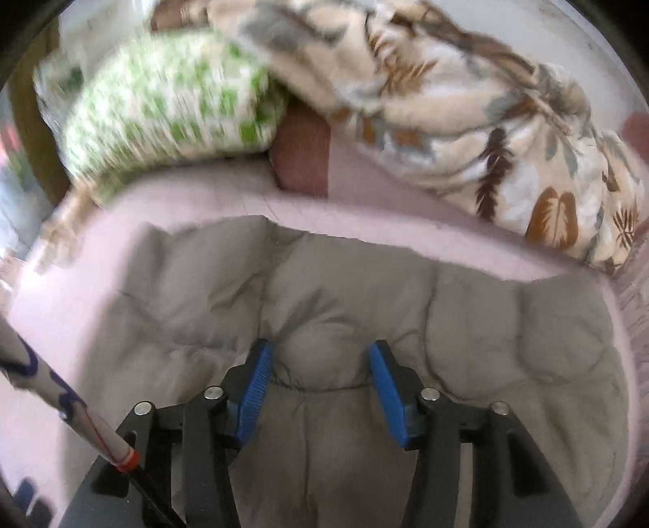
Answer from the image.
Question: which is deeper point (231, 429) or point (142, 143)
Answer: Point (142, 143)

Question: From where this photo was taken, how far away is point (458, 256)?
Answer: 12.2 inches

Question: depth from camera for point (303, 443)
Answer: 3.7 inches

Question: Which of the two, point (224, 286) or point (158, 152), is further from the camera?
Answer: Point (158, 152)

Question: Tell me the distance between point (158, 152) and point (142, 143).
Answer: 1.2 inches

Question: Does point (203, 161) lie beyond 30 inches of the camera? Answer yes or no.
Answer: No

